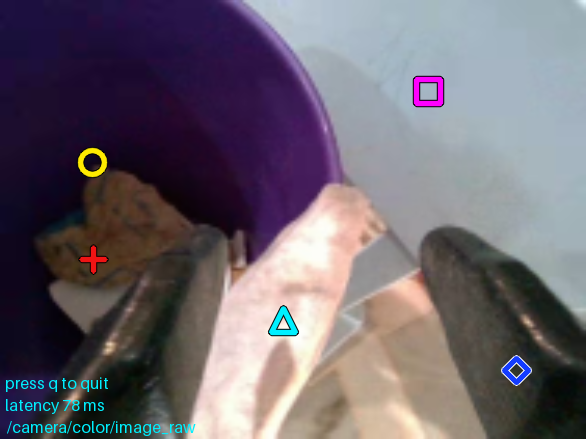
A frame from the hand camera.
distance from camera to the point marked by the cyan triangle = 147 mm.
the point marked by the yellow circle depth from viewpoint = 334 mm.
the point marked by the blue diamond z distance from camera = 62 mm.
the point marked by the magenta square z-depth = 221 mm.
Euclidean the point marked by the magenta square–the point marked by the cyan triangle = 163 mm.
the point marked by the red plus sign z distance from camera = 364 mm.
